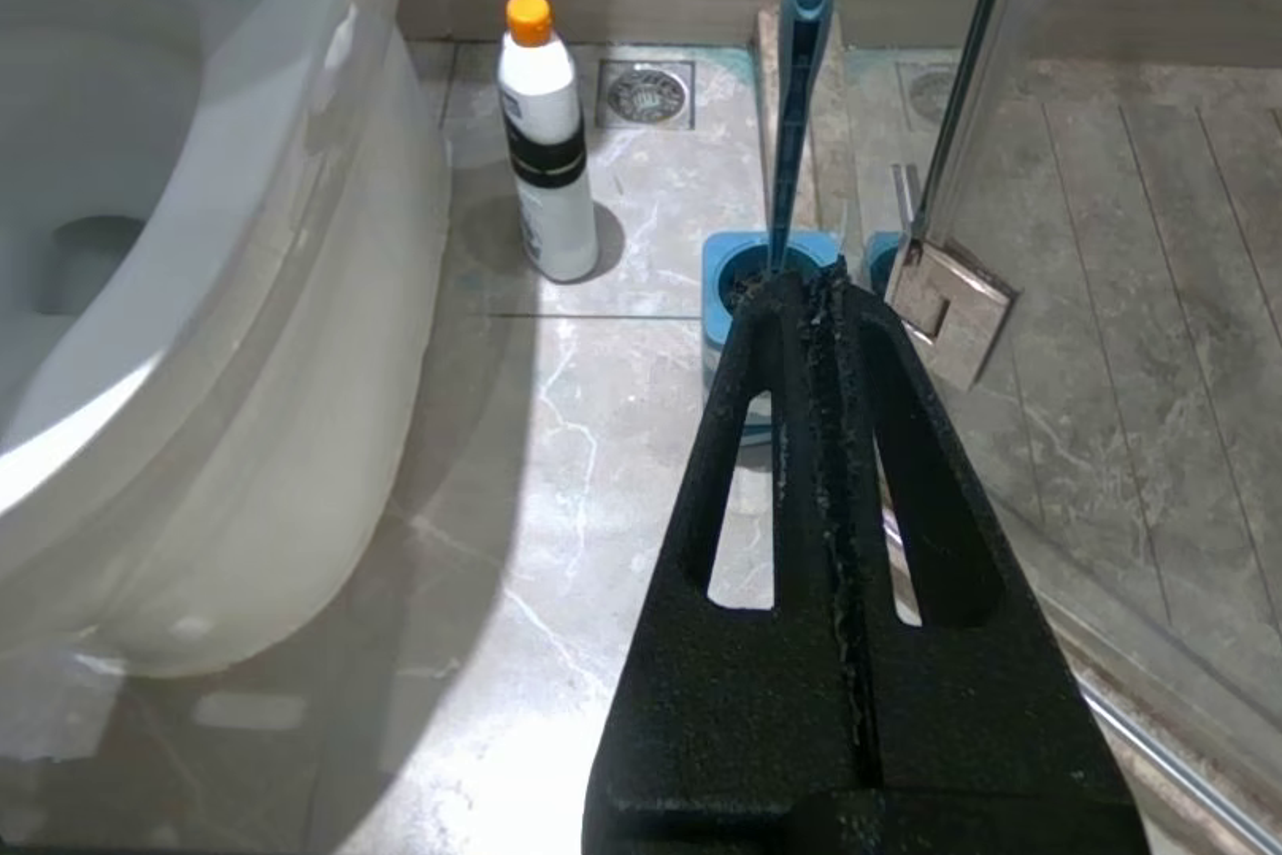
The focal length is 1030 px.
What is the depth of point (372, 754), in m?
0.727
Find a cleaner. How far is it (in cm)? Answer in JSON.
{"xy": [535, 69], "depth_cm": 75.6}
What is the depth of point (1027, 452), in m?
0.610
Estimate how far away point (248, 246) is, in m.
0.465
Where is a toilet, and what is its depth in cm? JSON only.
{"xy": [69, 156], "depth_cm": 66.8}
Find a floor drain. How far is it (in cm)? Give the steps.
Position in the image: (648, 92)
Endpoints: (602, 94), (689, 94)
Size in pixels = 689 - 602 = 87 px
Physical size ≈ 9.2 cm
Depth = focal length × physical size / size in pixels = 1030 × 9.2 / 87 = 108.9 cm
